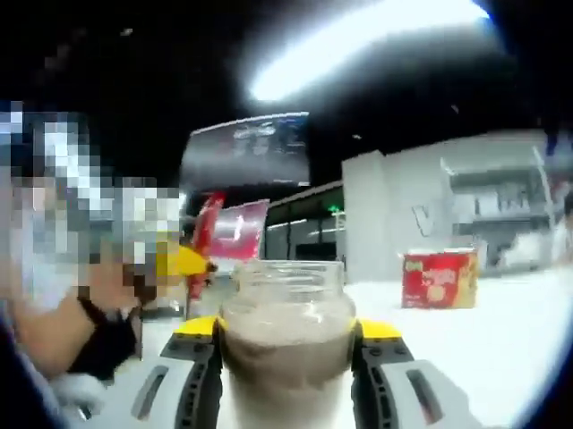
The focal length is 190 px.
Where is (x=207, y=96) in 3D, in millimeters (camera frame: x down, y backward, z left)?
(-1638, -1699, 977)

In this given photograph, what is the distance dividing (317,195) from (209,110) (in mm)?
2825

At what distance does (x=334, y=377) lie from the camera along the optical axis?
7.6cm

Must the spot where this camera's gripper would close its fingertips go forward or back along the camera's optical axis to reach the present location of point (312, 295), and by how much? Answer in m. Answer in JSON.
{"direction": "back", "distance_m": 0.043}

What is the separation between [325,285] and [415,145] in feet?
10.467

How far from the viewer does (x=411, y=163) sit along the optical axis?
2279 millimetres

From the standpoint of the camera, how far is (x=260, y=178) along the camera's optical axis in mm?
692

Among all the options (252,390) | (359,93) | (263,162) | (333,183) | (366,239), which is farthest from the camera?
(333,183)

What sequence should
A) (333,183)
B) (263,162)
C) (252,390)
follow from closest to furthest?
(252,390) → (263,162) → (333,183)

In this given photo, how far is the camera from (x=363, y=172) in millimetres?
2659

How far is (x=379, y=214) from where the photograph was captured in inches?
96.37

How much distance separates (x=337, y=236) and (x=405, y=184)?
1.322 meters

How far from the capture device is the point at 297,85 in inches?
65.14

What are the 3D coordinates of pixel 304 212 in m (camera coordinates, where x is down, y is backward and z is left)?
(-0.433, -4.323, -0.385)

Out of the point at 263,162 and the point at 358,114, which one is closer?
the point at 263,162

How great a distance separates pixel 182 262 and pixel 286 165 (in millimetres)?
604

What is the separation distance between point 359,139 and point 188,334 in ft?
9.938

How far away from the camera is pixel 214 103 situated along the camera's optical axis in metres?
1.833

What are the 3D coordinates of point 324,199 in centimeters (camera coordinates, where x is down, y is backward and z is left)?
(-66.7, -393.4, -77.4)

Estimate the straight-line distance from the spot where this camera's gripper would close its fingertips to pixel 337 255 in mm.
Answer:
2608

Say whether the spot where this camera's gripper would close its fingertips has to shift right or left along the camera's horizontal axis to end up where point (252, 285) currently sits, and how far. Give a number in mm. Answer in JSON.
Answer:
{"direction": "left", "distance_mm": 28}

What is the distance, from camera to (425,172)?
83.31 inches

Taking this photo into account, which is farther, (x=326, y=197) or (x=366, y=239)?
(x=326, y=197)

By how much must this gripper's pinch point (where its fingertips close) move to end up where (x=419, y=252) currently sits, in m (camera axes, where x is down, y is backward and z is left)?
(0.008, -0.331, -0.376)

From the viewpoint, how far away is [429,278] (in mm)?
422

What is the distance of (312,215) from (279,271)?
4.097 metres

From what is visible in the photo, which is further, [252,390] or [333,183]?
[333,183]
